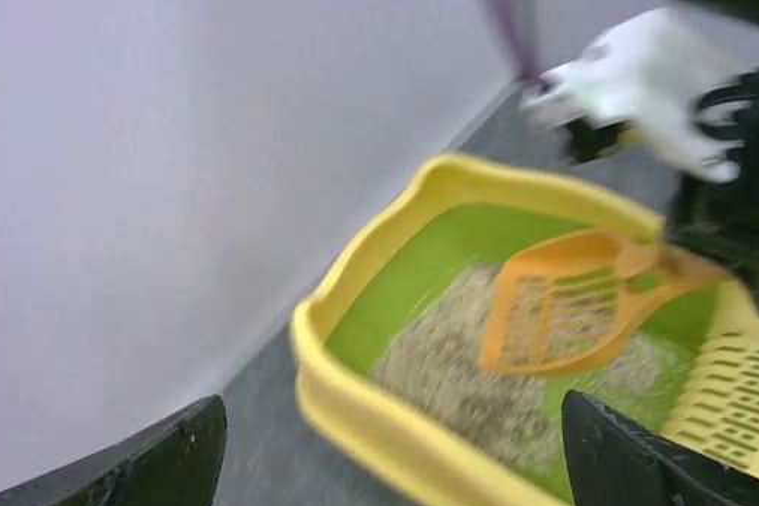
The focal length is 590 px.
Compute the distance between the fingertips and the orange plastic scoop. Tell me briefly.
Approximately 26.7 cm.
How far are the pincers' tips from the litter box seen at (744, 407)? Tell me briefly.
Something like 31.1 cm.
